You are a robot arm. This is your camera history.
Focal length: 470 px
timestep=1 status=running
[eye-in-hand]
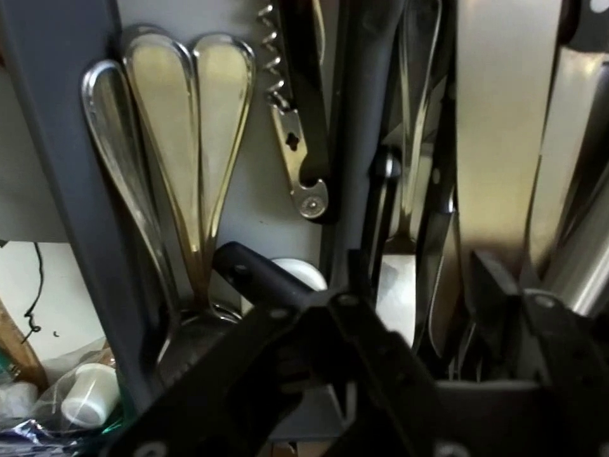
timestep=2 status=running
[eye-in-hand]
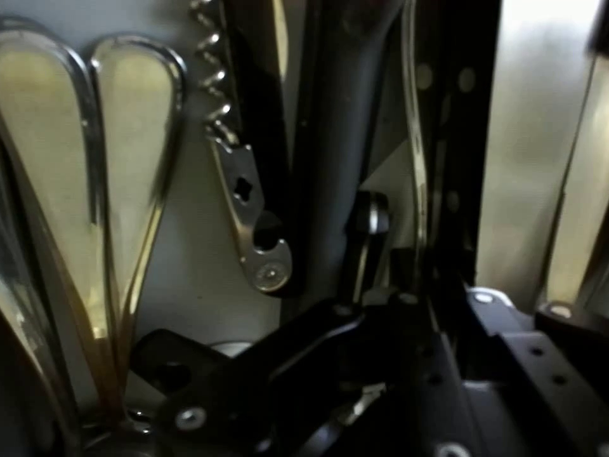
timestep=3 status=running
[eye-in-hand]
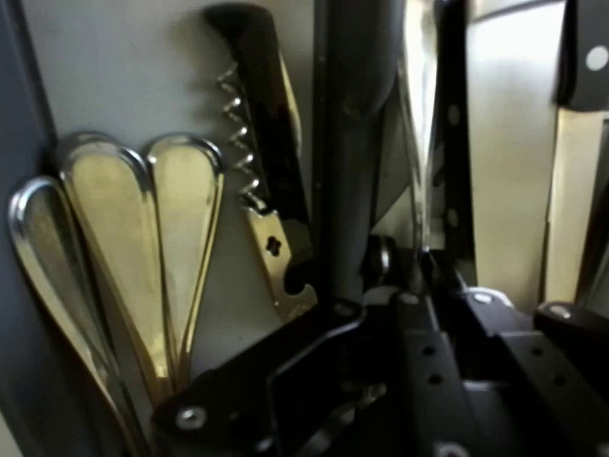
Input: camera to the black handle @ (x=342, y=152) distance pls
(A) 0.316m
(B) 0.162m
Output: (B)
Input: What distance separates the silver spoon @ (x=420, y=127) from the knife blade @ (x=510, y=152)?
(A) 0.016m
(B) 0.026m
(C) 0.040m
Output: (C)
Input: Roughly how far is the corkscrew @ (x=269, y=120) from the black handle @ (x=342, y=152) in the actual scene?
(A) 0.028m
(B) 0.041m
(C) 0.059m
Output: (A)
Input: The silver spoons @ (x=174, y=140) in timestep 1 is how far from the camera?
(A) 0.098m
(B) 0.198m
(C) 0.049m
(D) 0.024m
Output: (B)
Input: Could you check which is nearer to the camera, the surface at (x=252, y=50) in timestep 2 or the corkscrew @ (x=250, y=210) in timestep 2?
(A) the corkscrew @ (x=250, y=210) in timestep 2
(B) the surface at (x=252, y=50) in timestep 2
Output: (B)
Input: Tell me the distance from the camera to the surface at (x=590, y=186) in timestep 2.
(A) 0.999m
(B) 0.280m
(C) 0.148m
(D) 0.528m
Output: (C)
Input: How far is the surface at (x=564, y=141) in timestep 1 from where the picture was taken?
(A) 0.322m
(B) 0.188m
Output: (B)
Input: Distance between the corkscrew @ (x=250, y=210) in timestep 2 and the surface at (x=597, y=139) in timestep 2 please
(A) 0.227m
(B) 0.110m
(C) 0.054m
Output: (B)
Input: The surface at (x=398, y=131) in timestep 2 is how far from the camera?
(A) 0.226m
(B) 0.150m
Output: (B)
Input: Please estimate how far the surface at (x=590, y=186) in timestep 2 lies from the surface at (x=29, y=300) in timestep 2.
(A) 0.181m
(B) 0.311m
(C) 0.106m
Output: (A)
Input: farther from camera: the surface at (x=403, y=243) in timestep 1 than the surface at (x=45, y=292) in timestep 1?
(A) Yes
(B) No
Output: (B)
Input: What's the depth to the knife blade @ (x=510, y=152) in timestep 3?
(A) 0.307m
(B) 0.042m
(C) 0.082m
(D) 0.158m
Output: (D)
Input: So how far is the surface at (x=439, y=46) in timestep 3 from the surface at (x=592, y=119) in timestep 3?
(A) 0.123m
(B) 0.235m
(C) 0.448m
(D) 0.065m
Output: (D)
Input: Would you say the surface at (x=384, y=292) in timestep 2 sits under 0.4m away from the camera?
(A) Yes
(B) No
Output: (A)
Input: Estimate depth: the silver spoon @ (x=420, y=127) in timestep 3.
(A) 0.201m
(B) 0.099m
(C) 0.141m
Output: (C)
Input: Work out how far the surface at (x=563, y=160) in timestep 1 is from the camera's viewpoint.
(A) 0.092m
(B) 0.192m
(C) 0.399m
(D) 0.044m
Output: (B)
